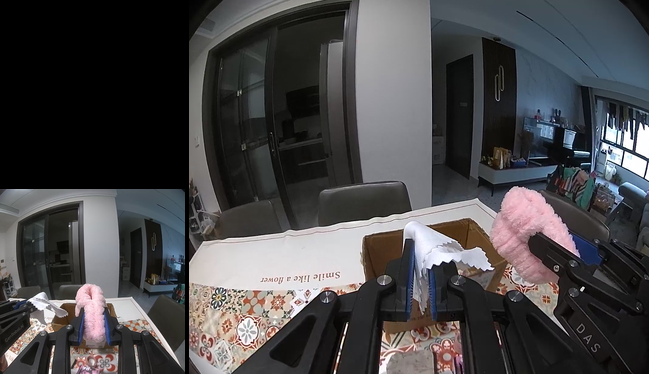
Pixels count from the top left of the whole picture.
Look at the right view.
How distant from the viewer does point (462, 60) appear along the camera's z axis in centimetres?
251.1

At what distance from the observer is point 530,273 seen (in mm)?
123

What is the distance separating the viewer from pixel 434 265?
0.087m

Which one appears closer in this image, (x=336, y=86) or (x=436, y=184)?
(x=336, y=86)

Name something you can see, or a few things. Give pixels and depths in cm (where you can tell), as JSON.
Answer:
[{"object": "pink cloth", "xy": [522, 233], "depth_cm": 12.5}, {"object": "open cardboard box", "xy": [374, 257], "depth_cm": 36.2}, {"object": "patterned tile cloth", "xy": [241, 309]}]

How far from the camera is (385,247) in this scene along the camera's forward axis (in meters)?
0.359

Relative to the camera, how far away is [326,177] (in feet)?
9.833

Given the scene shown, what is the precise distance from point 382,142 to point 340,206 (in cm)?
81.8

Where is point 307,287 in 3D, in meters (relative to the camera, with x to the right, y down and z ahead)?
(-0.288, 0.252, 0.363)

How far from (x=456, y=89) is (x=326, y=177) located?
9.078ft

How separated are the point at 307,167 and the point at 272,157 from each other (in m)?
1.841

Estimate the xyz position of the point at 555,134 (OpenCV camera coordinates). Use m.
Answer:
(2.670, -1.074, 2.863)

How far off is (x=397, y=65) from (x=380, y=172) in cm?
86.3

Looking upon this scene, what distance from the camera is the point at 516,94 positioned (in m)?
2.379

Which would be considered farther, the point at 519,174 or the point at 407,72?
the point at 519,174

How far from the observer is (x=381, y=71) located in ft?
3.816

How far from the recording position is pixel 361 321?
5.1cm

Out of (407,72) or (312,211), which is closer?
(407,72)
